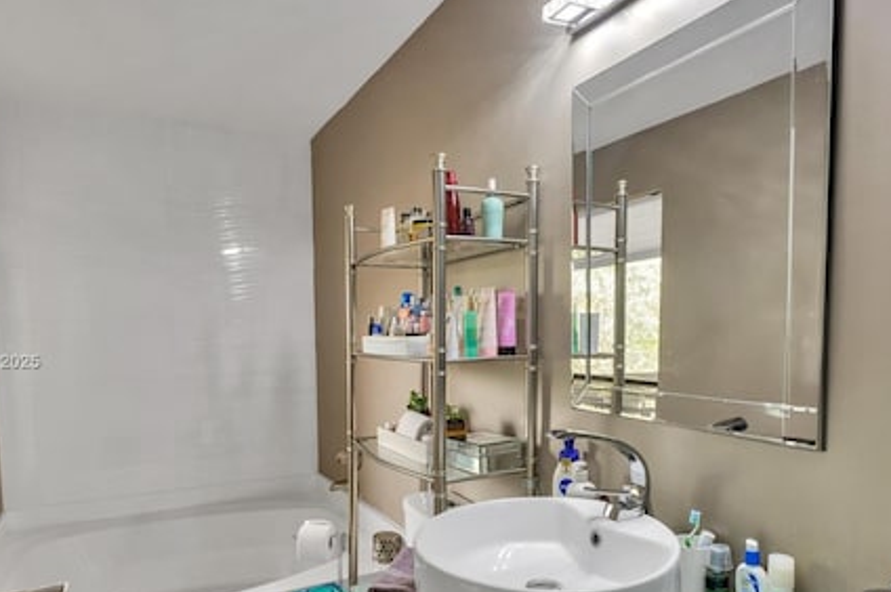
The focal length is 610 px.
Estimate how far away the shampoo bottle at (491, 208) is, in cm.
171.5
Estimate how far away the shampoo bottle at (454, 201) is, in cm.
176.0
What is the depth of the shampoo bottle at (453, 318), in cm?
178.1
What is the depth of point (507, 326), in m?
1.726
